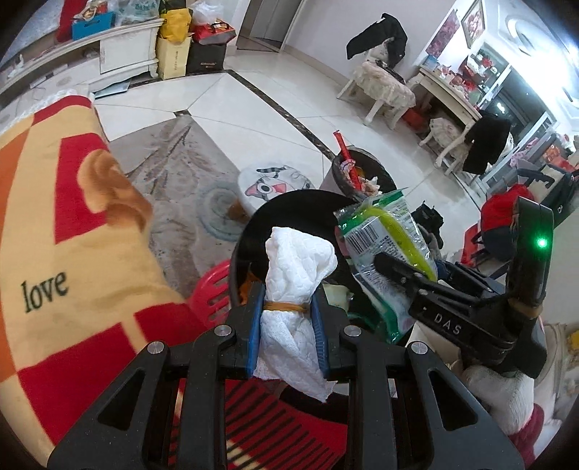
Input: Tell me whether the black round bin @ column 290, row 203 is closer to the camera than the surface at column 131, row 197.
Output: no
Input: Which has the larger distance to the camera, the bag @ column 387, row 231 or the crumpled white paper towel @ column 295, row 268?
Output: bag
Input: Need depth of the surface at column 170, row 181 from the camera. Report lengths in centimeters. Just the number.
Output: 73.3
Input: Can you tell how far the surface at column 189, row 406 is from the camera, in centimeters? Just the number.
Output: 4.2
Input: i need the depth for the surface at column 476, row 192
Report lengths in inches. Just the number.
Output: 84.4
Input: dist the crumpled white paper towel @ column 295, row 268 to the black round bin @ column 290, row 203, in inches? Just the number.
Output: 5.2
